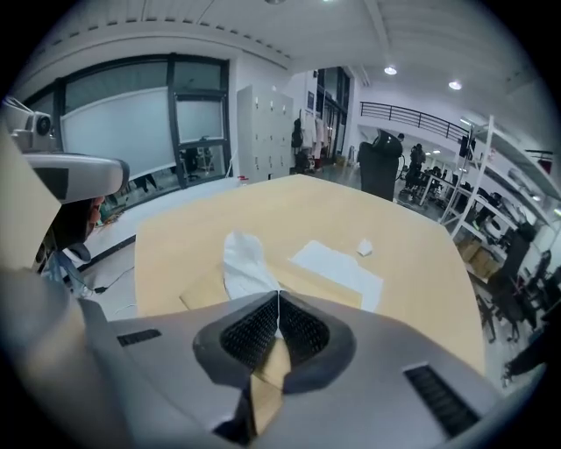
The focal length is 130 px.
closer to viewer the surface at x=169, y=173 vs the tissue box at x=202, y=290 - The tissue box at x=202, y=290
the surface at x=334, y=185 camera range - 74.3 cm
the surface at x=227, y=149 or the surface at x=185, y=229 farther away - The surface at x=227, y=149
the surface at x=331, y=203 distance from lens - 51.7 cm
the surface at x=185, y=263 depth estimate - 24.6 cm
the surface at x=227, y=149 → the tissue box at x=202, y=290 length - 250.1 cm
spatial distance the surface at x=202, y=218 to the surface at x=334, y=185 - 71.2 cm
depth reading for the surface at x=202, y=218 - 39.6 cm
